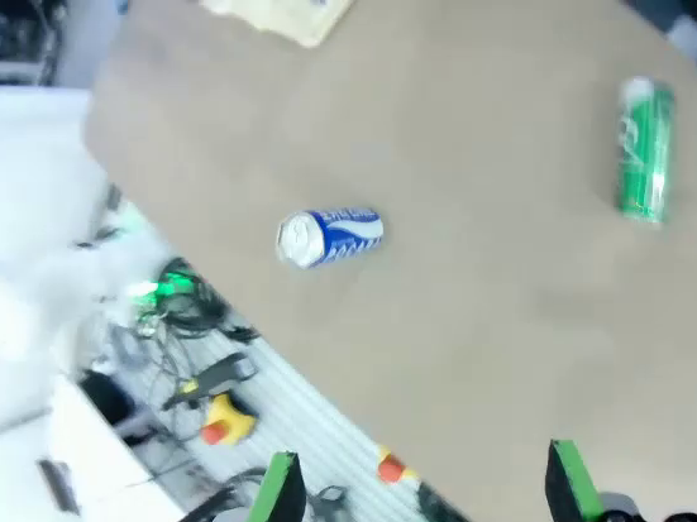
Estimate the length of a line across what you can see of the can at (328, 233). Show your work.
Actual size: about 4.9 cm
Endpoints: (323, 210), (335, 259)
Size in the image = sqrt((335 - 323)^2 + (259 - 210)^2) = 50 px
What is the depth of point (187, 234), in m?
0.605
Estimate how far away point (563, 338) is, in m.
0.453
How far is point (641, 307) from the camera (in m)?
0.414
